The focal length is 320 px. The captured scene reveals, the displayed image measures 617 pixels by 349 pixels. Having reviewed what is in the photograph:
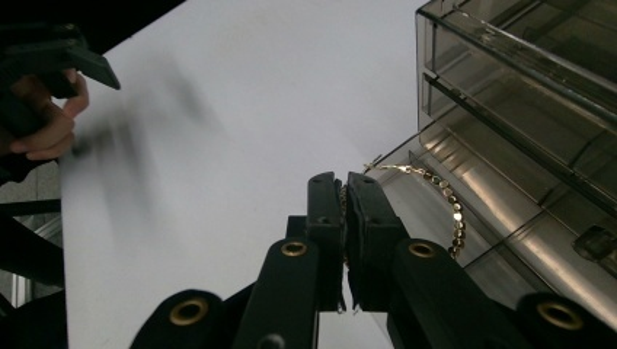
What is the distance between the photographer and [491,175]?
193 mm

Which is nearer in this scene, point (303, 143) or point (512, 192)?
point (512, 192)

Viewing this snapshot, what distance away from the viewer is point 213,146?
28.5 centimetres

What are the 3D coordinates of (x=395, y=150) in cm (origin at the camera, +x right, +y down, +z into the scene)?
(6.1, -1.7, 22.3)

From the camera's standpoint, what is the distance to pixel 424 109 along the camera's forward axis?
0.597ft

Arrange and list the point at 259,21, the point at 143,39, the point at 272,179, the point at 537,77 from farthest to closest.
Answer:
1. the point at 143,39
2. the point at 259,21
3. the point at 272,179
4. the point at 537,77

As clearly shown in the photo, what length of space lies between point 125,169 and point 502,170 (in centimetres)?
31.5

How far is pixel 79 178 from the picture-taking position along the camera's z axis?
326 millimetres

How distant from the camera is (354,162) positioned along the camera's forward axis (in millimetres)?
230

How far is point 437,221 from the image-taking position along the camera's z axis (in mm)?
192

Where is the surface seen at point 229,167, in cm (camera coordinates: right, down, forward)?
(-6.6, -0.5, 26.7)

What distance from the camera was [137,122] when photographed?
0.34 metres

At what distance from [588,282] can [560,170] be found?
0.255ft

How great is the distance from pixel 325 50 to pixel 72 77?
0.732 feet

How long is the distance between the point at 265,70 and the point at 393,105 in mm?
136

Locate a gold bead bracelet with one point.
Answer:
(457, 207)

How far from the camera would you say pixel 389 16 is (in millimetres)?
289

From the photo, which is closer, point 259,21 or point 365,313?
point 365,313
